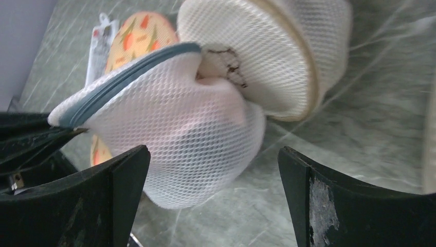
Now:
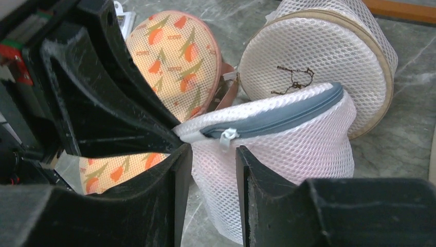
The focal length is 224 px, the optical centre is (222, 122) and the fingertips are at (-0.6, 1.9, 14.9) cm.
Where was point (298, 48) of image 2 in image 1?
[209, 27]
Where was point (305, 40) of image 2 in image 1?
[209, 18]
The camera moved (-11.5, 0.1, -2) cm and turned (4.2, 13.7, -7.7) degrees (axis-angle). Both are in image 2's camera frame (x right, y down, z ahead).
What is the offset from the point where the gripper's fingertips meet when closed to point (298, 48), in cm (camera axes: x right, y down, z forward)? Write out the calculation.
Match in image 1: (209, 27)
Lens distortion: small
With the camera's turn undone = (209, 27) rotated by (-4.2, -13.7, 7.7) degrees = (167, 38)
Disparity in x = 167 - 298 = -131 px
Pixels from centre = 167 - 222 = -55 px
Depth = (focal length * move right - pixels from centre * move ahead) / disparity = (224 * (-11.5) - (-55) * (-2)) / (-131) = (-2576 - 110) / (-131) = -2686 / (-131) = 20.5 cm
Right of the camera = (x - centre x) * depth / focal length = (298 - 222) * 20.5 / 224 = 7.0 cm
Down from the camera = (y - centre y) * depth / focal length = (48 - 122) * 20.5 / 224 = -6.8 cm
From the fingertips = (right, down, depth) - fingertips = (7.0, -6.8, 20.5) - (-0.6, 1.9, 14.9) = (7.6, -8.7, 5.6) cm
Between the fingers? no
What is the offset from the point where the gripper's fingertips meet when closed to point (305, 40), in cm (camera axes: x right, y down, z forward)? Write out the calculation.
Match in image 1: (209, 18)
Lens distortion: small
With the camera's turn undone = (209, 18) rotated by (-4.2, -13.7, 7.7) degrees = (168, 30)
Disparity in x = 168 - 305 = -137 px
Pixels from centre = 168 - 222 = -54 px
Depth = (focal length * move right - pixels from centre * move ahead) / disparity = (224 * (-11.5) - (-54) * (-2)) / (-137) = (-2576 - 108) / (-137) = -2684 / (-137) = 19.6 cm
Right of the camera = (x - centre x) * depth / focal length = (305 - 222) * 19.6 / 224 = 7.3 cm
Down from the camera = (y - centre y) * depth / focal length = (40 - 122) * 19.6 / 224 = -7.2 cm
From the fingertips = (right, down, depth) - fingertips = (7.3, -7.2, 19.6) - (-0.6, 1.9, 14.9) = (7.9, -9.1, 4.7) cm
Between the fingers? no
